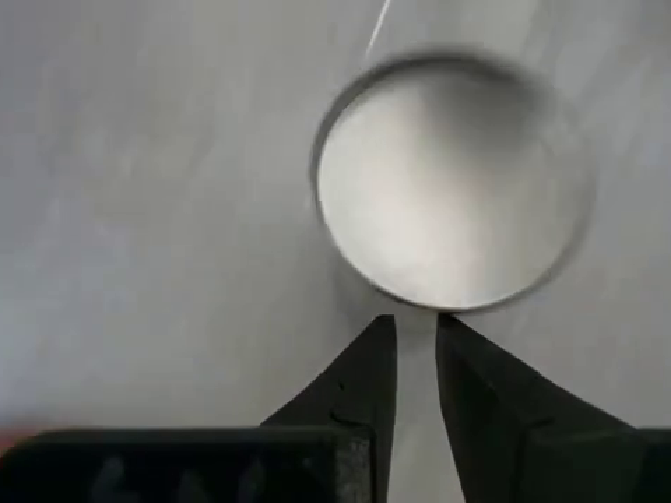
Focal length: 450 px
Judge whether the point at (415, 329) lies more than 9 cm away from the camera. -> yes
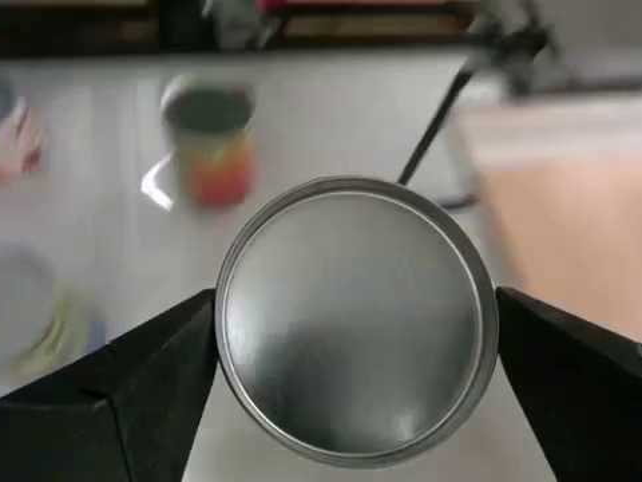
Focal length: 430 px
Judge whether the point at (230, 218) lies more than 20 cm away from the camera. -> yes
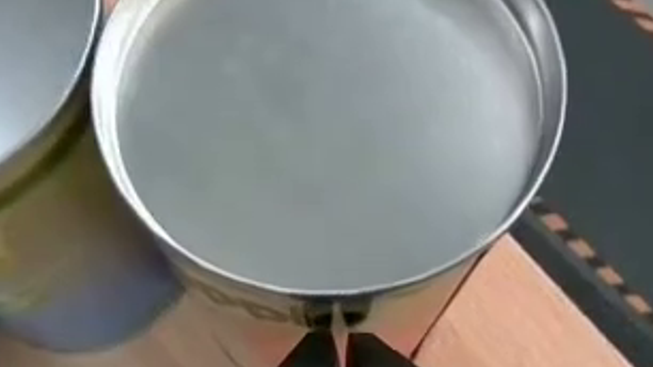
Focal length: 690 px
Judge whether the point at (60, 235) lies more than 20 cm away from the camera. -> no
